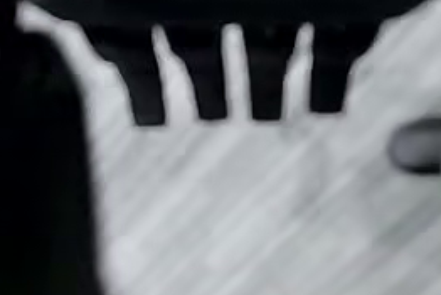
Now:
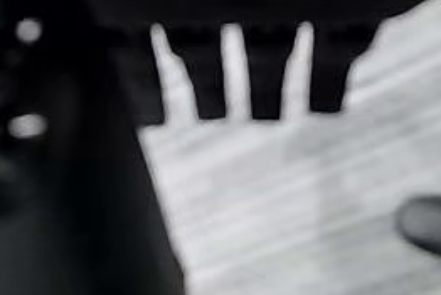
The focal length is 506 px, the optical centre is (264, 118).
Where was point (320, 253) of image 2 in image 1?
[333, 220]
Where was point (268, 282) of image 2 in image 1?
[296, 266]
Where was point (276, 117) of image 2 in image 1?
on the gripper
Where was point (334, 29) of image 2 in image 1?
on the gripper
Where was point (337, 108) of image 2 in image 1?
on the gripper
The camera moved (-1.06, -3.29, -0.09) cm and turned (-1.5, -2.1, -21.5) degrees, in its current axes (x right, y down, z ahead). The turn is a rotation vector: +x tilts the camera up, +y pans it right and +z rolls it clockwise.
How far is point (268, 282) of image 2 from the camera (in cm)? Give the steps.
In image 1: (296, 266)
Lens distortion: small
Corrected for the turn = (296, 266) rotated by (1.5, 2.1, 21.5) degrees = (260, 257)
Parallax in y = 257 - 282 = -25 px
Pixels from centre = 257 - 118 = 139 px
Depth = (focal length * move down - pixels from centre * move ahead) / parallax = (506 * (-3.29) - 139 * (-0.09)) / (-25) = (-1664.74 - (-12.51)) / (-25) = -1652.23 / (-25) = 66.1 cm
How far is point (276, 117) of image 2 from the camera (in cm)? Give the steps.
In image 1: it moves with the camera, so can't triangulate
Estimated depth ≈ 16.0 cm
